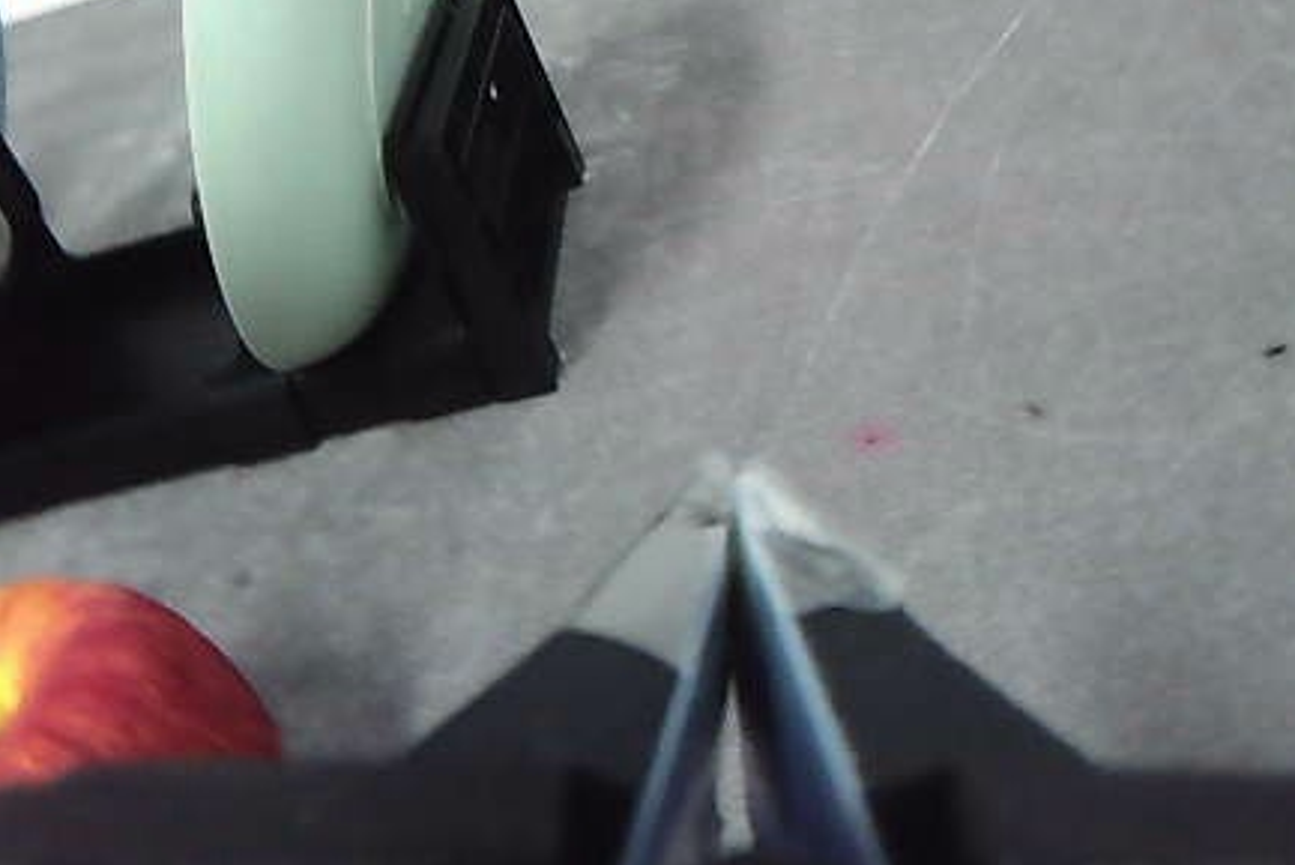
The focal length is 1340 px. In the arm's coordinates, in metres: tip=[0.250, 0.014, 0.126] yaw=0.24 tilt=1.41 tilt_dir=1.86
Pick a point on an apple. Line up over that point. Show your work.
Apple: pixel (40, 713)
Going straight down, the gripper lands: below the picture
Gap right in the picture ≈ -0.133 m
Gap up in the picture ≈ 0.049 m
Picture right, in the arm's axes = (cos(yaw), sin(yaw)) = (cos(0.24), sin(0.24)) = (0.971, 0.238)
Picture up, in the arm's axes = (-sin(yaw), cos(yaw)) = (-0.238, 0.971)
Move = gap right * picture right + gap up * picture up = -0.133 * (0.971, 0.238) + 0.049 * (-0.238, 0.971) = (-0.141, 0.016) m
Goal = tip + move = (0.250, 0.014) + (-0.141, 0.016) = (0.109, 0.030) m
Distance to move = sqrt((-0.141)^2 + 0.016^2) = 0.142 m
Already lined up (within 0.02 m)? 0.142 >= 0.02, so no
